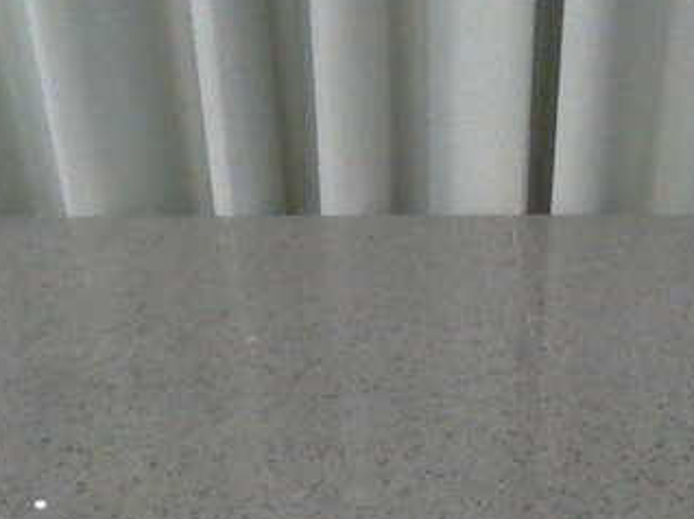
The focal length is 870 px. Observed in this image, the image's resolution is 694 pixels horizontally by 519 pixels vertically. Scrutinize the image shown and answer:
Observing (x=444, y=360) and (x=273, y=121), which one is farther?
(x=273, y=121)

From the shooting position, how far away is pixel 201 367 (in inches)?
18.59

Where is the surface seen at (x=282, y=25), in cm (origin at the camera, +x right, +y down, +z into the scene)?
(-4.6, -17.2, 67.6)

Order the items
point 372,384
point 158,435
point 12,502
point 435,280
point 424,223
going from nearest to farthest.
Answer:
1. point 12,502
2. point 158,435
3. point 372,384
4. point 435,280
5. point 424,223

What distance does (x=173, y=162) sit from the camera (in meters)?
0.74

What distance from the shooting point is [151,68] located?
0.71 meters

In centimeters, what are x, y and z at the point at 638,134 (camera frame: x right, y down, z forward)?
(22.9, -9.8, 68.2)

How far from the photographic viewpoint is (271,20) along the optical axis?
0.67 m

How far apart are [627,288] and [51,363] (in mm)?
347

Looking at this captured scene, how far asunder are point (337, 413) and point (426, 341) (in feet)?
0.29

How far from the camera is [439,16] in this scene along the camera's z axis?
66.1 cm

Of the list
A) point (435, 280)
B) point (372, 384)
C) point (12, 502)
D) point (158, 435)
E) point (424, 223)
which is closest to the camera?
point (12, 502)

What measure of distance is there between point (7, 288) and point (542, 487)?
1.246 ft

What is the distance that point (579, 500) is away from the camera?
353 millimetres

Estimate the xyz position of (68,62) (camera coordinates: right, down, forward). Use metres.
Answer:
(-0.202, -0.142, 0.672)

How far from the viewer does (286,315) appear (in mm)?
525

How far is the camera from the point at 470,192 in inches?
27.54

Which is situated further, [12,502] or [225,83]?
[225,83]

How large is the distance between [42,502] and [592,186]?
478mm

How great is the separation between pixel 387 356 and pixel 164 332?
0.438 ft

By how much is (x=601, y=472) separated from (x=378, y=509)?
0.10 m

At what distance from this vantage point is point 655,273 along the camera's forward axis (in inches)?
22.16

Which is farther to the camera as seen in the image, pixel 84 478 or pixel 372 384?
pixel 372 384
